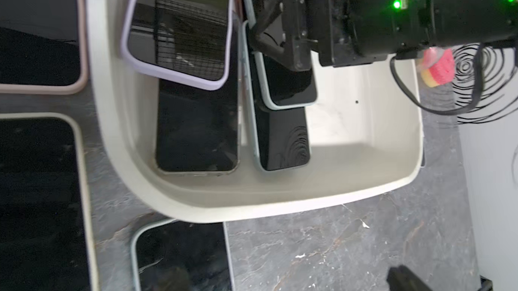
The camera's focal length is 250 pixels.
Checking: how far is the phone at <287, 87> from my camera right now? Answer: 264 millimeters
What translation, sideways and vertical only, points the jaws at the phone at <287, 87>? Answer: Right 1 millimeter, then up 10 millimeters
